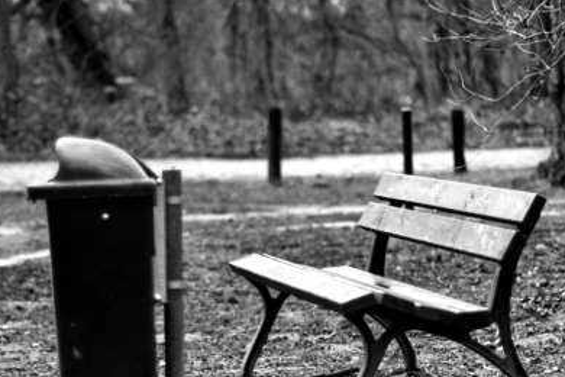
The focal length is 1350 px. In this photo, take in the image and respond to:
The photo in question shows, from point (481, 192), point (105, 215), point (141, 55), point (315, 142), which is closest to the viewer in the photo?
point (105, 215)

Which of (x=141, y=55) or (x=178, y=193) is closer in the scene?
(x=178, y=193)

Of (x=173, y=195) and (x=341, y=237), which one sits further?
(x=341, y=237)

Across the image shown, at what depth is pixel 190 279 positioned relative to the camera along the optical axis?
9833 mm

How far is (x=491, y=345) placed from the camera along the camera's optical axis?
7.06m

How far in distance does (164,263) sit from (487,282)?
5.15 meters

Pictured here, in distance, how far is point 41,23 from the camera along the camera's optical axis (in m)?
24.1

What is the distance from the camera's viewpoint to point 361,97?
29.2 m

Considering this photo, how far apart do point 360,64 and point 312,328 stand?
24456 millimetres

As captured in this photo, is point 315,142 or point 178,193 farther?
point 315,142

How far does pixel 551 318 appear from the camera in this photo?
7602mm

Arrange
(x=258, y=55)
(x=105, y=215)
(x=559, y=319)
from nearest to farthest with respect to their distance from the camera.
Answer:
1. (x=105, y=215)
2. (x=559, y=319)
3. (x=258, y=55)

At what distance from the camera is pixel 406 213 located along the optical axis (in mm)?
6367

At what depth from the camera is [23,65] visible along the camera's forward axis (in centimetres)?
2332

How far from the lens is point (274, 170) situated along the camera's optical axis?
16.7 m

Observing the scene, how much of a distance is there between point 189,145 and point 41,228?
9024mm

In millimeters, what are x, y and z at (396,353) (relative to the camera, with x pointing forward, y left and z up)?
(7109, -603, -871)

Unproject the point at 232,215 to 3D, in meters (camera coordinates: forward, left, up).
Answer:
(13.64, 0.51, -0.27)

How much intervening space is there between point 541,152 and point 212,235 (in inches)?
359

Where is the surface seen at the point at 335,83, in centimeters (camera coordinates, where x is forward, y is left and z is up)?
(3183, -124, 247)

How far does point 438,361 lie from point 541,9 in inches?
71.8

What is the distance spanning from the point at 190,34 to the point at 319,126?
40.6 ft

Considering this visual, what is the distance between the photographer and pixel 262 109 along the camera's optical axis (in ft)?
86.9
